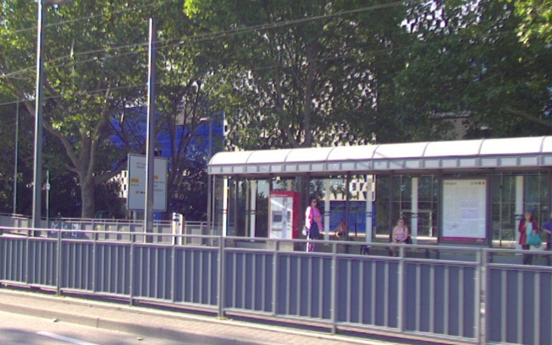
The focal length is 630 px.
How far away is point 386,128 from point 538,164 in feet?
66.1

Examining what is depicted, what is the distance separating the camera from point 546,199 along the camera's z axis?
1783 cm

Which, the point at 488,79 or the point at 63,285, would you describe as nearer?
the point at 63,285

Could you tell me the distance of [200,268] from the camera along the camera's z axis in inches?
293

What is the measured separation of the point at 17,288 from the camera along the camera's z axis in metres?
9.41

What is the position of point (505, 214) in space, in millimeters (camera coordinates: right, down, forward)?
(6093, 1139, 18133)

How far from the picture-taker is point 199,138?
57.2 meters

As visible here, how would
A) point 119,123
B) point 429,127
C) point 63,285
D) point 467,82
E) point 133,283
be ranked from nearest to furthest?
1. point 133,283
2. point 63,285
3. point 467,82
4. point 429,127
5. point 119,123

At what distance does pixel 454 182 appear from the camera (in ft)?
61.8

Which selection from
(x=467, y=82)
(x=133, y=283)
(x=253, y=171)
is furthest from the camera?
(x=467, y=82)

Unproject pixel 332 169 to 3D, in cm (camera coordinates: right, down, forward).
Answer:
(157, -6, 1869)

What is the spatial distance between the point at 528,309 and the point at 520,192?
12.9 m

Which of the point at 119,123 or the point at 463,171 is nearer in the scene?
the point at 463,171

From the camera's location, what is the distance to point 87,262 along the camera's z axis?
834 centimetres

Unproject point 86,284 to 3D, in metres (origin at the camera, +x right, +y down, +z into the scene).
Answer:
(-2.66, 1.54, 8.47)

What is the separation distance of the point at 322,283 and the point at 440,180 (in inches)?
505

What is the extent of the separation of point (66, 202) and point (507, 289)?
5433 cm

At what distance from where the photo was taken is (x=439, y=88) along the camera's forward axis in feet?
93.1

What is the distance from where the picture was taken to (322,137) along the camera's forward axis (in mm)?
51444

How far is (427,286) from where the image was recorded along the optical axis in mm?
6235

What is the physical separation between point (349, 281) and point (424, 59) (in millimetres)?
22888

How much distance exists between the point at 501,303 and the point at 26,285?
6.46m

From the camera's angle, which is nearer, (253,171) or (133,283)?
(133,283)
